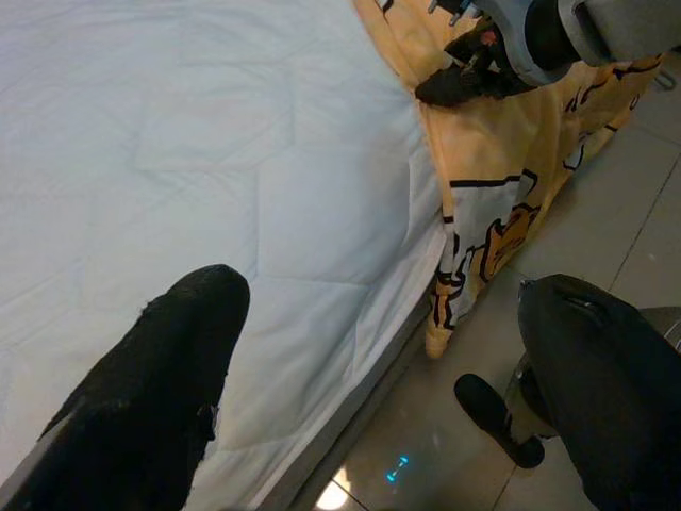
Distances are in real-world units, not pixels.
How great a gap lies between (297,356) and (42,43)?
0.370 m

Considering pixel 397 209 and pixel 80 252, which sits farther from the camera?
pixel 397 209

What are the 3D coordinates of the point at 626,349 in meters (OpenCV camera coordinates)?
(0.045, 0.015, 0.068)

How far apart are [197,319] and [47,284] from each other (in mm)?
270

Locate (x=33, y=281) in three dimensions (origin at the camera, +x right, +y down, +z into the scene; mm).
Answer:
(-207, 18, 284)

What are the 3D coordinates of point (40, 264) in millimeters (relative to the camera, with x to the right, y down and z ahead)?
(-206, 7, 290)

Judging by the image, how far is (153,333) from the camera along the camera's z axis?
70mm

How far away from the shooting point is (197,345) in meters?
0.073

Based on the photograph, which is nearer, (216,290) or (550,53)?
(216,290)

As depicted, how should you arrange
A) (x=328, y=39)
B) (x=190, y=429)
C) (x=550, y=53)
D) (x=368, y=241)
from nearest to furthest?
(x=190, y=429), (x=550, y=53), (x=368, y=241), (x=328, y=39)

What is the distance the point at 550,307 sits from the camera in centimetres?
8.7

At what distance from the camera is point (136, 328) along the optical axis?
0.074m

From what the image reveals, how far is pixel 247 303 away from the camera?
0.101 metres

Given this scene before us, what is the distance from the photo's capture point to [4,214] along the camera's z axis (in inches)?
12.11

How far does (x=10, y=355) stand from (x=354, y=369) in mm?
229

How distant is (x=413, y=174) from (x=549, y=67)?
0.119 meters

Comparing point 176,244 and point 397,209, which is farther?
point 397,209

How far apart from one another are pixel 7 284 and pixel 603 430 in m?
0.341

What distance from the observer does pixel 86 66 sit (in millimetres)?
375

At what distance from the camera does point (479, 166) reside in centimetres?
37.1

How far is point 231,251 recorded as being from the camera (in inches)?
11.72

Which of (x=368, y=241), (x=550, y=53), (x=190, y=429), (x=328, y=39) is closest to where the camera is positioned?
(x=190, y=429)

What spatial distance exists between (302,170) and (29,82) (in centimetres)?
25.7
